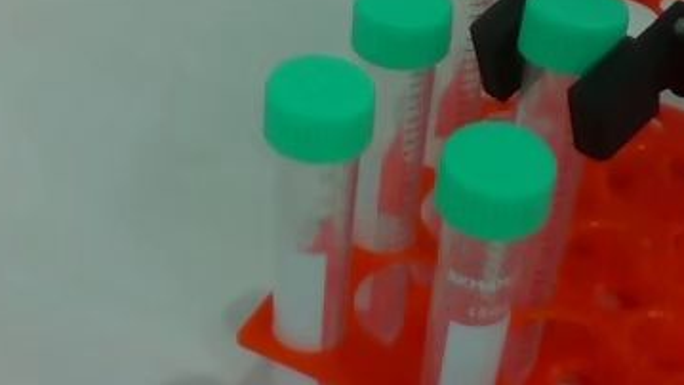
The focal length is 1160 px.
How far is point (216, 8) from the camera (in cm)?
43.4
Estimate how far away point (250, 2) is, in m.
0.438
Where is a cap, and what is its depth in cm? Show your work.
Position in the image: (500, 168)
Edges: (484, 239), (508, 124)
Span in the image = sqrt((508 - 484)**2 + (239 - 124)**2) = 117 px
Physical span ~ 2.1 cm
Depth = focal length * physical span / span in the image = 1160 * 2.1 / 117 = 20.8 cm
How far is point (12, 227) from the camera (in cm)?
34.0
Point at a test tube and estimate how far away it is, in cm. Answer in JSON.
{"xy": [317, 100], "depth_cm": 20.9}
